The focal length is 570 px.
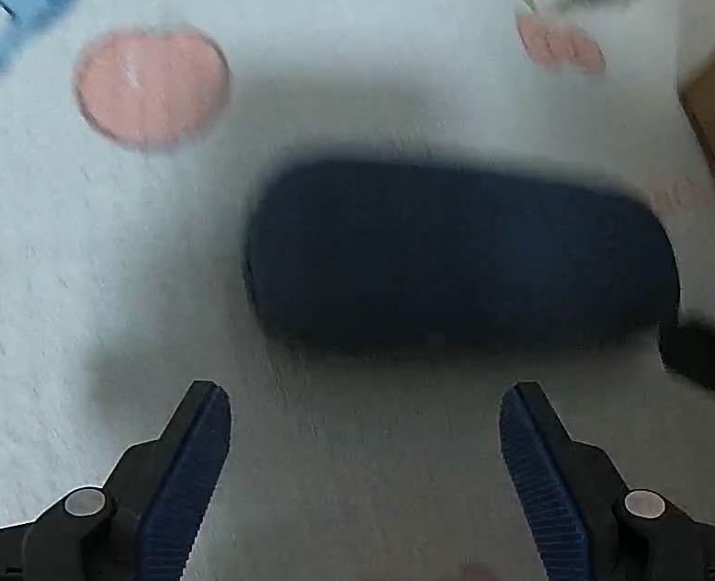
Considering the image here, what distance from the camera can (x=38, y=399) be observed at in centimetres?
14.1

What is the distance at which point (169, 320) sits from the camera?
0.160 m

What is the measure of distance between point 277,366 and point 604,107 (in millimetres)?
203

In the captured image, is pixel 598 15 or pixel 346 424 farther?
pixel 598 15

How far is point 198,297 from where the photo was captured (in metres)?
0.165

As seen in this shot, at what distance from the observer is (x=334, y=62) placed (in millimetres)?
206

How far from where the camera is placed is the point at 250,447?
0.156 metres

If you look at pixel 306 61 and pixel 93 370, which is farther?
pixel 306 61

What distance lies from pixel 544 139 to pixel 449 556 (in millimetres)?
172

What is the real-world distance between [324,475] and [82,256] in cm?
9.8

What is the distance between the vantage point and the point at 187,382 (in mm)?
157

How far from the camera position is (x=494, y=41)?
0.238 metres

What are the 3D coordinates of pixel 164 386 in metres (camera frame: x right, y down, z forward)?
(-0.056, 0.028, 0.154)

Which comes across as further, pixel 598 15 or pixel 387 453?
pixel 598 15

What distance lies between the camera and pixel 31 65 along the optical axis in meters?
0.166

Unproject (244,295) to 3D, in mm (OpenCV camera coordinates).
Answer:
(-34, 2, 169)

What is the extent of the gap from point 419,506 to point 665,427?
11.3 centimetres
